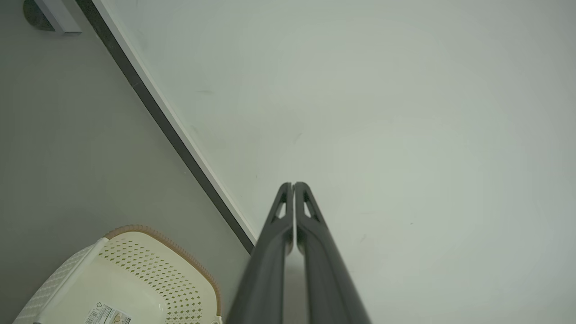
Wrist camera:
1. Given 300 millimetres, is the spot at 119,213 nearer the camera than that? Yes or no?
No.
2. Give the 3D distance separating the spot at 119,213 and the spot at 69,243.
About 111 millimetres.
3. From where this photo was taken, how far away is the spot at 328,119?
About 583 millimetres.
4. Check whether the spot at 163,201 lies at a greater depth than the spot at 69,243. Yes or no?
Yes.
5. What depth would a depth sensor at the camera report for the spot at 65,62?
About 460 millimetres.
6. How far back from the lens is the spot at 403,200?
About 672 millimetres.
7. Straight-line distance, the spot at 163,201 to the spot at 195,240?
About 155 millimetres.
